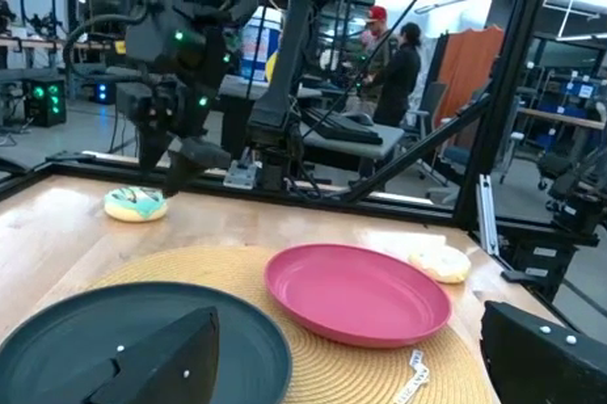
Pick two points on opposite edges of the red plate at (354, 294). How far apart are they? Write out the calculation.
Real span ~ 19.4 cm
Edges: (266, 273), (447, 319)
Apparent span = sqrt((447 - 266)**2 + (319 - 273)**2) = 187 px
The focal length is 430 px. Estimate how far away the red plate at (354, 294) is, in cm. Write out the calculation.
Distance from the camera = focal length * real span / apparent span = 430 * 19.4 / 187 = 44.6 cm
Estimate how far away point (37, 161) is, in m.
0.698
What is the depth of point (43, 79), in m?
3.654
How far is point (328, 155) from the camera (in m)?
1.067
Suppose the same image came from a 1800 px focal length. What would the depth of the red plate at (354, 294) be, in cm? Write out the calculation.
Distance from the camera = focal length * real span / apparent span = 1800 * 19.4 / 187 = 186.7 cm
